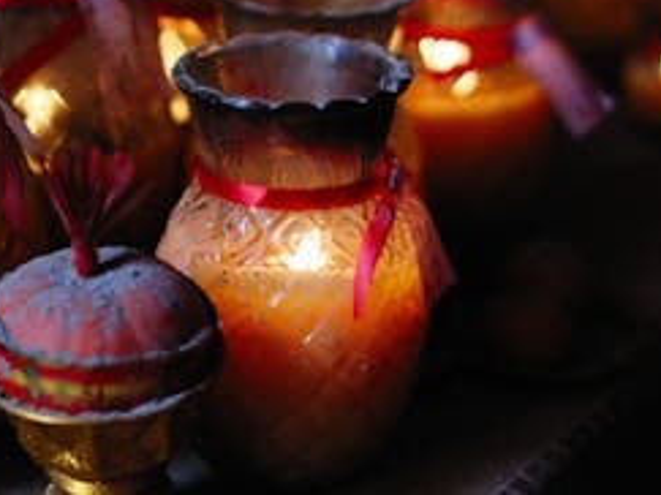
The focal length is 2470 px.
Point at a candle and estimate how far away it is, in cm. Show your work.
Position in the image: (308, 349)
Edge pixels: (281, 480), (338, 216)
Size in pixels = sqrt((338 - 281)**2 + (480 - 216)**2) = 270 px
True size ~ 9.9 cm
Distance from the camera = focal length * true size / size in pixels = 2470 * 9.9 / 270 = 90.6 cm
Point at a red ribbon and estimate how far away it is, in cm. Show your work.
Position in the image: (327, 199)
Edge pixels: (194, 175), (393, 224)
Size in pixels = sqrt((393 - 194)**2 + (224 - 175)**2) = 205 px
True size ~ 7.5 cm
Distance from the camera = focal length * true size / size in pixels = 2470 * 7.5 / 205 = 90.4 cm
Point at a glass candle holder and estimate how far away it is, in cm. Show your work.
Position in the image: (306, 254)
Edge pixels: (289, 31), (316, 482)
Size in pixels = sqrt((316 - 289)**2 + (482 - 31)**2) = 452 px
True size ~ 16.5 cm
Distance from the camera = focal length * true size / size in pixels = 2470 * 16.5 / 452 = 90.2 cm
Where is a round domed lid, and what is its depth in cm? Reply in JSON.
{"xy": [96, 333], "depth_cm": 81.8}
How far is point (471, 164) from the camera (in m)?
1.10
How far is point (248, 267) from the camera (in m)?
0.90
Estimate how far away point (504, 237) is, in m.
1.12
